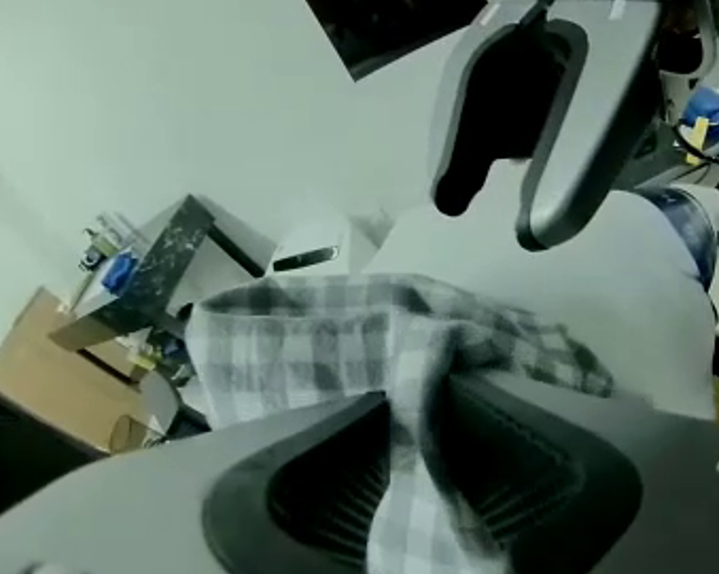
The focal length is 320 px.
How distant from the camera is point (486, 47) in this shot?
0.371 feet

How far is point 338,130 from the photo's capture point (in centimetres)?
93.9

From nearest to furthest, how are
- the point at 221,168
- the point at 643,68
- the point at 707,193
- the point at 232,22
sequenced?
the point at 643,68 < the point at 707,193 < the point at 232,22 < the point at 221,168

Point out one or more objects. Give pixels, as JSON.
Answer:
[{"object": "cloth", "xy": [367, 323]}]

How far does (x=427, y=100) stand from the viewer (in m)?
0.834

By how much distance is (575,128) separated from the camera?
7.5 cm

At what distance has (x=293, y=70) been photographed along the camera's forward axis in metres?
0.796

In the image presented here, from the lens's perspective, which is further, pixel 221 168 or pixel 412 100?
pixel 221 168

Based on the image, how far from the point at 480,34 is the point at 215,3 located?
957 mm

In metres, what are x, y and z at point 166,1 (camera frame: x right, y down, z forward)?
(-0.600, -0.774, 0.637)

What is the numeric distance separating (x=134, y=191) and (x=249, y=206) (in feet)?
1.729

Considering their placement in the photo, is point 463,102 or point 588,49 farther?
point 463,102

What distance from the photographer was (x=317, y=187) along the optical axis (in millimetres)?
1122

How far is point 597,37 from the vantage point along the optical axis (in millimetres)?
68

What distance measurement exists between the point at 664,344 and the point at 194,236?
1.318 m

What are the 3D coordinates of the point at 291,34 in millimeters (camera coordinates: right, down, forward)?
(-213, -680, 712)

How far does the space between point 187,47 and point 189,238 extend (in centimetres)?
65.8

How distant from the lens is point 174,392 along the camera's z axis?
0.740m
